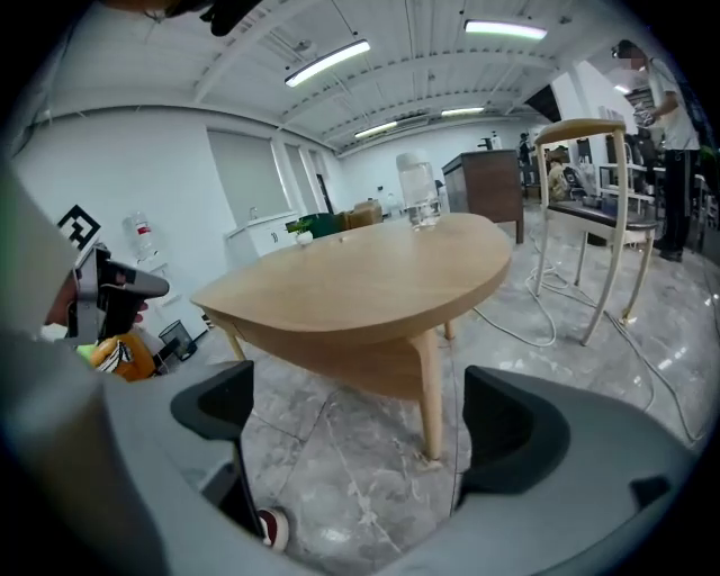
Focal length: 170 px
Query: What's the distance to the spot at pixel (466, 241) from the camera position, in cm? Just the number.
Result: 17.6
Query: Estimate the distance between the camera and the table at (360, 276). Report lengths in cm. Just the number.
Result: 17.0
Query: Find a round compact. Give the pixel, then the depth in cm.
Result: No round compact in view
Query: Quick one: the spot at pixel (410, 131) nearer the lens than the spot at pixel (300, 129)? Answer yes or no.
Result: No
